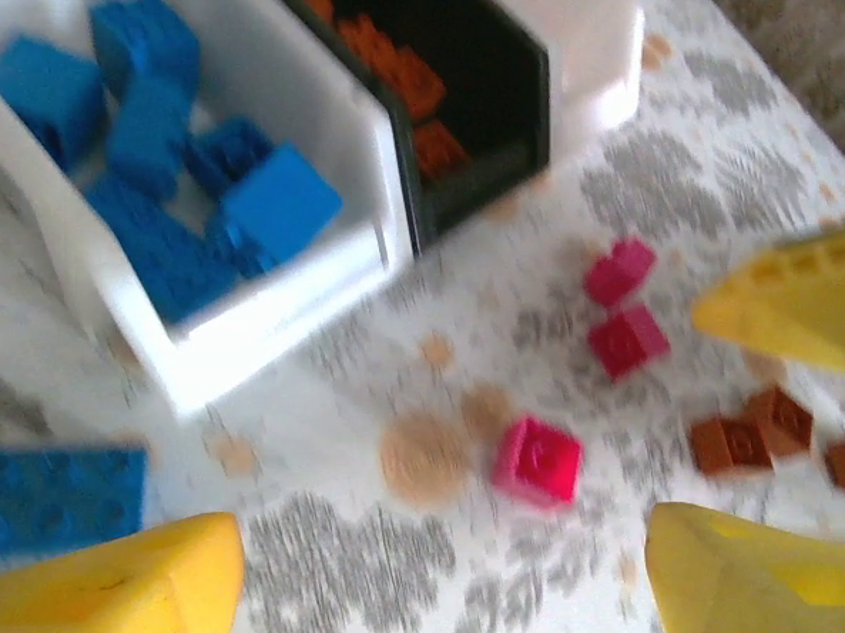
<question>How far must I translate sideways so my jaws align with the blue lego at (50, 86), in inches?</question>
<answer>6.0 inches left, more or less.</answer>
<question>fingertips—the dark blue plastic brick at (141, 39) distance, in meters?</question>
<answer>Approximately 0.246 meters.</answer>
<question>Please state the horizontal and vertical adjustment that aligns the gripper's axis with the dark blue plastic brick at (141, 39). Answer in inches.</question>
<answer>It's 5.0 inches left and 3.2 inches up.</answer>
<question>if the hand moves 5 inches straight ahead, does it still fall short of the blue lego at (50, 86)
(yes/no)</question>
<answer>yes</answer>
